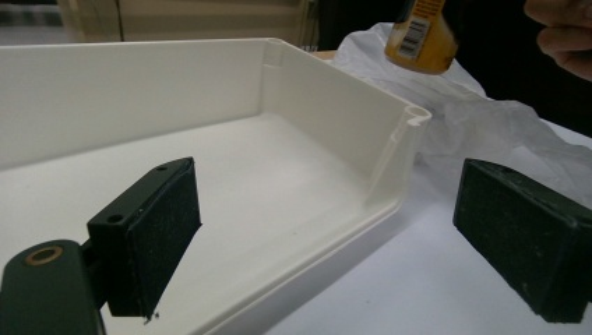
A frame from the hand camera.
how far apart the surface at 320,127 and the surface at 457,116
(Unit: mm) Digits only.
121
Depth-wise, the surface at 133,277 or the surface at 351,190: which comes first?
surface at 133,277
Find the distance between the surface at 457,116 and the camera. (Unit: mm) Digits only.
248
